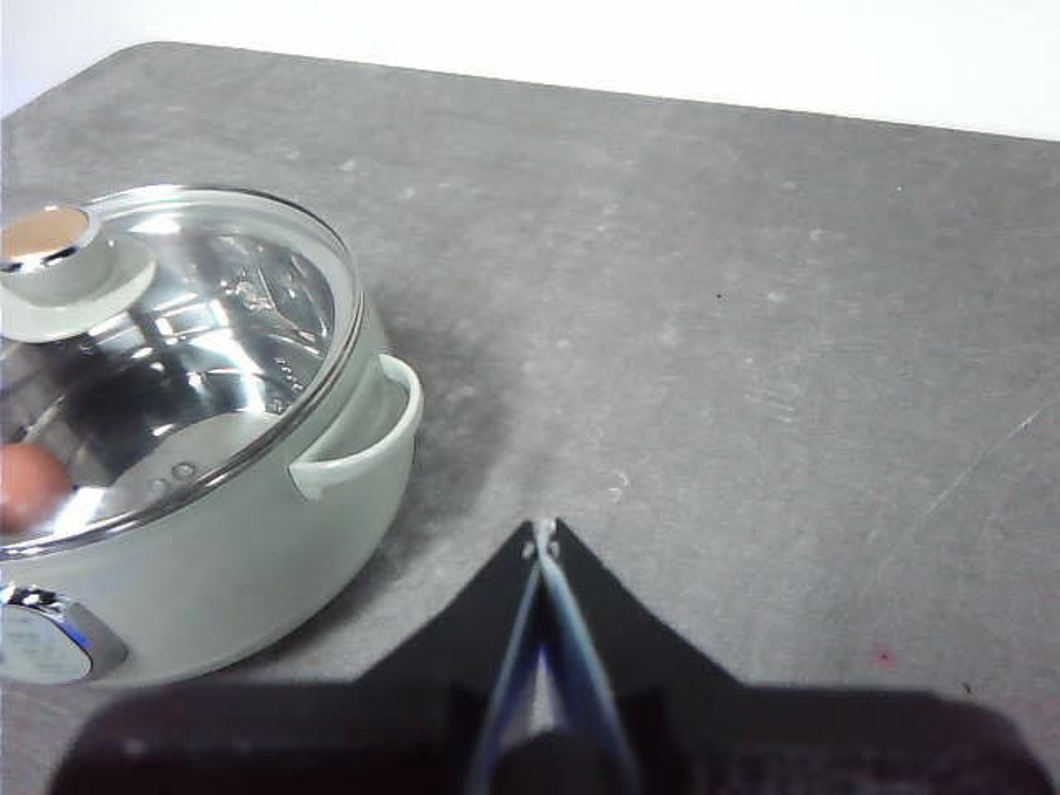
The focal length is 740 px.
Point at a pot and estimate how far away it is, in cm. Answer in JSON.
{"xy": [214, 497], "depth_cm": 28.9}
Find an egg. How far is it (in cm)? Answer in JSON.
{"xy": [25, 484], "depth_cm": 36.4}
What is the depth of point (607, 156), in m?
0.681
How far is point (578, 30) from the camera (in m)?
0.738
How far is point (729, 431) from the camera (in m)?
0.458
